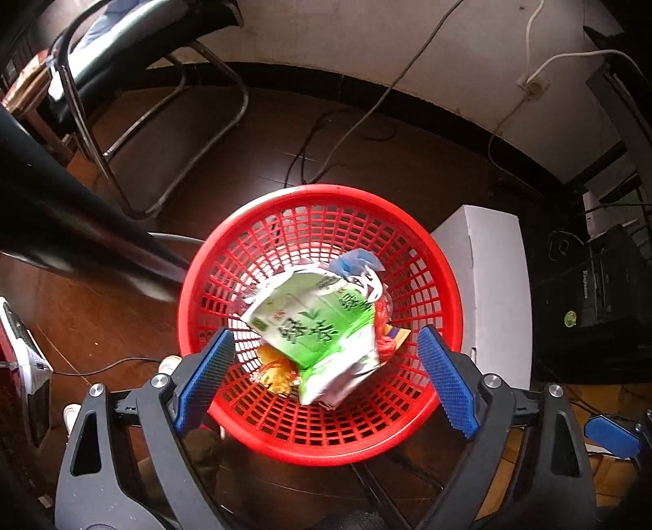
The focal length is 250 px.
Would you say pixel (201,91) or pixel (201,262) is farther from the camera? pixel (201,91)
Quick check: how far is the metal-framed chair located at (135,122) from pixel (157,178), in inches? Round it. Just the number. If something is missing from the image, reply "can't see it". 16
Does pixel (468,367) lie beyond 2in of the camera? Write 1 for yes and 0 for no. 1
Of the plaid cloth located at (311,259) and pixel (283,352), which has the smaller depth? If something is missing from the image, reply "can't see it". can't see it
